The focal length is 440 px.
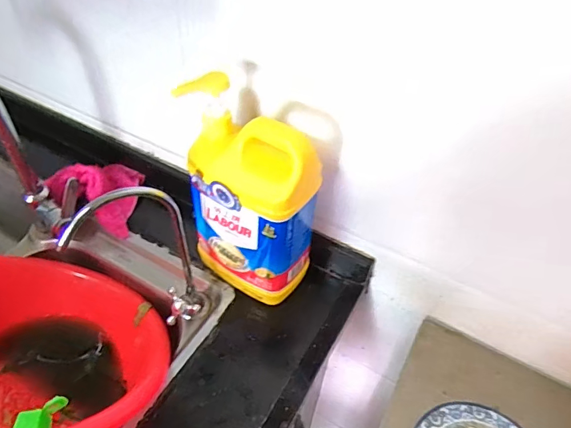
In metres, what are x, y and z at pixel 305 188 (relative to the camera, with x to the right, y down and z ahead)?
(0.021, -0.028, 0.477)

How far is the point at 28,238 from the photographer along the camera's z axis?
692mm

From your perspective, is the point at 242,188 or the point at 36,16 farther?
the point at 36,16

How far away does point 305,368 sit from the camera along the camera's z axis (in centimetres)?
53.6

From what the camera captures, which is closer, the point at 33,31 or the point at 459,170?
the point at 459,170

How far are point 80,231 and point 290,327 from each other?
0.358m

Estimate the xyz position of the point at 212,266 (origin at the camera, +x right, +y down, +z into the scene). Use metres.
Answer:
(-0.100, 0.072, 0.606)

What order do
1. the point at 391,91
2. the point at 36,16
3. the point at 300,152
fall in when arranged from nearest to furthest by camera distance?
the point at 300,152 < the point at 391,91 < the point at 36,16

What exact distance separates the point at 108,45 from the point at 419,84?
1.455ft

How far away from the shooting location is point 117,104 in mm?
709

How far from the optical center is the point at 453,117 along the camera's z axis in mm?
512

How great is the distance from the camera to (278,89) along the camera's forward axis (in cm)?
51.0

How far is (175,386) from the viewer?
514mm

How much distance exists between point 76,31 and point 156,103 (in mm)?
156

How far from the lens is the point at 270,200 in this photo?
0.464 meters

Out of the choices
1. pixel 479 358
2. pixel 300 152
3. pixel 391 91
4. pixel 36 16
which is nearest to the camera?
pixel 300 152

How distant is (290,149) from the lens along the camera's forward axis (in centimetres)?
44.7

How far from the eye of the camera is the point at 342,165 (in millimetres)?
537

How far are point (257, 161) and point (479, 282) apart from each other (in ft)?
1.009

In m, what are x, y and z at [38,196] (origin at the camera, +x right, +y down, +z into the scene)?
(-0.370, -0.027, 0.649)

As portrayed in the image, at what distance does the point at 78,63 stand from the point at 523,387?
784 millimetres

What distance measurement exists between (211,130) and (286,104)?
9.3 centimetres
